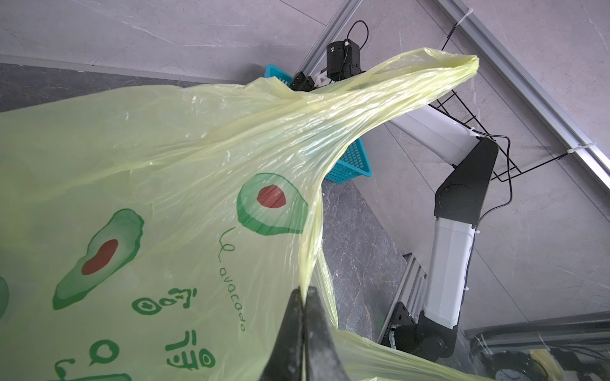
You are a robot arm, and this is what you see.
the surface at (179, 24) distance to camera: 438 millimeters
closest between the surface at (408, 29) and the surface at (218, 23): the surface at (218, 23)
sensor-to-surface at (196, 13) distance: 441 millimeters
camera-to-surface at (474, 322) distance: 687 millimeters
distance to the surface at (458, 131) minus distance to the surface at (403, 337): -124 millimeters
